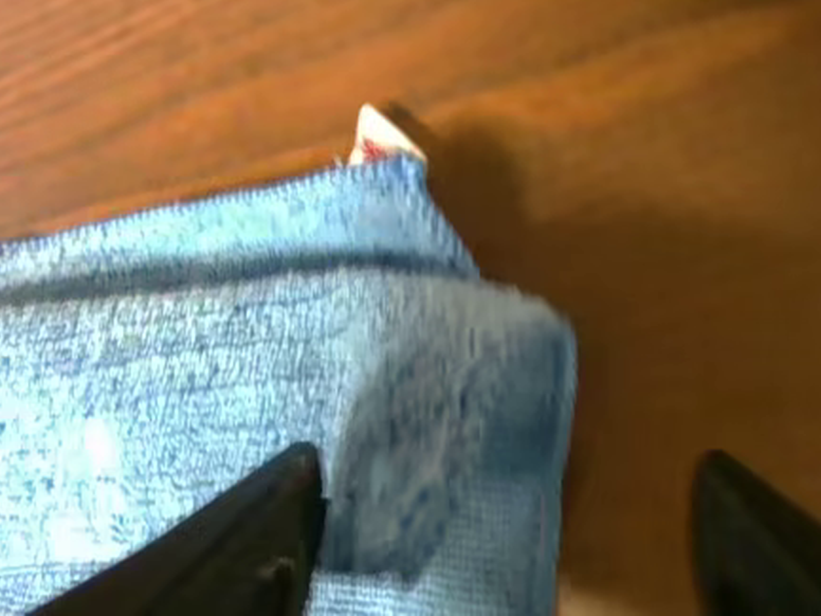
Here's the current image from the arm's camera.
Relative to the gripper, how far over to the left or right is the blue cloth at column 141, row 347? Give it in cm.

For the blue cloth at column 141, row 347: 7.5 centimetres left.

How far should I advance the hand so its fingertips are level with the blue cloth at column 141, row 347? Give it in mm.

36 millimetres along the approach axis.

